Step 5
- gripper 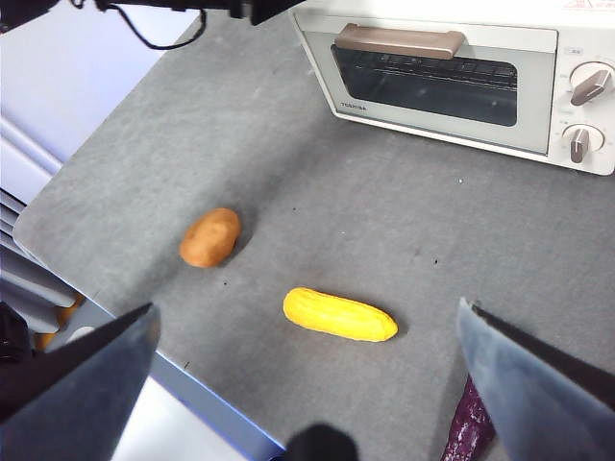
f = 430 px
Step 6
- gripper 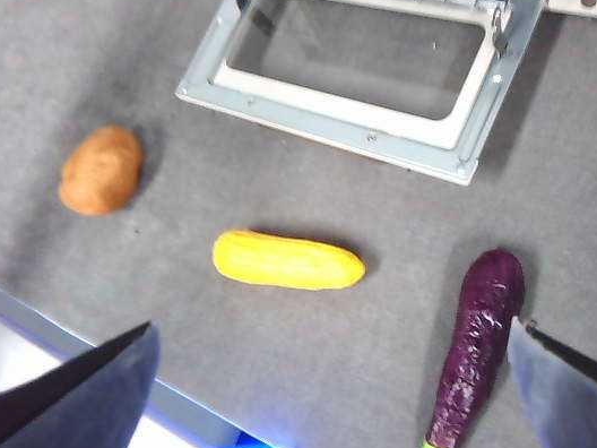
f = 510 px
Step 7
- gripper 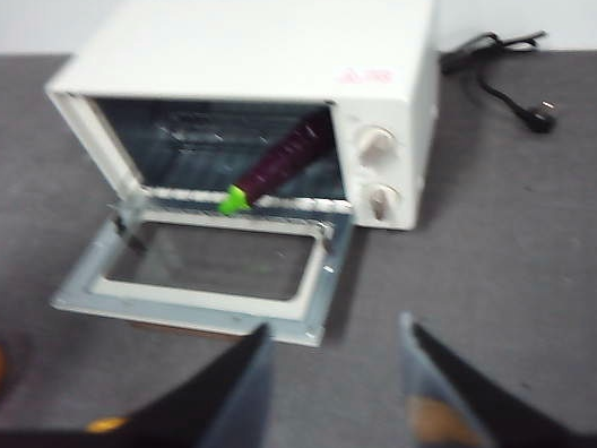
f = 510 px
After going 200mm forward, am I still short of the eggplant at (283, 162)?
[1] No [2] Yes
2
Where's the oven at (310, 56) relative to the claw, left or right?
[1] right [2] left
2
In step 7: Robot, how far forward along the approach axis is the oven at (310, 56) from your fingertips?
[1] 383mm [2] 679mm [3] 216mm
1
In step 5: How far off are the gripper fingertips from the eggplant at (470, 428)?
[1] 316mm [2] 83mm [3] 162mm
1
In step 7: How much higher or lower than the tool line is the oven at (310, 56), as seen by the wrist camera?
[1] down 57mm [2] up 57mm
2
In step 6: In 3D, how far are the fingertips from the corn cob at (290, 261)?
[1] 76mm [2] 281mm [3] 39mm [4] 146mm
2
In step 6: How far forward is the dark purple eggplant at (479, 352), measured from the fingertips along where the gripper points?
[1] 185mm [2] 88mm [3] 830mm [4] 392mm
1
